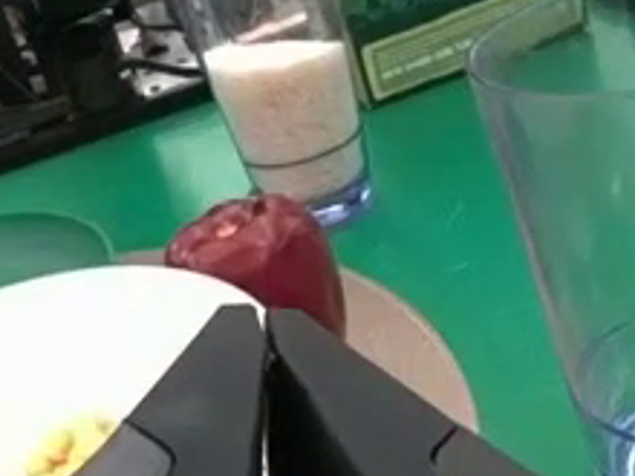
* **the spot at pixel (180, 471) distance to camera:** 2.6 in
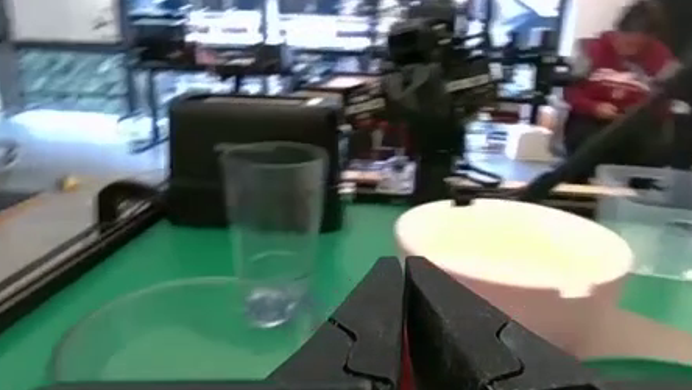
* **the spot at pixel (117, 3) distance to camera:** 170.8 in
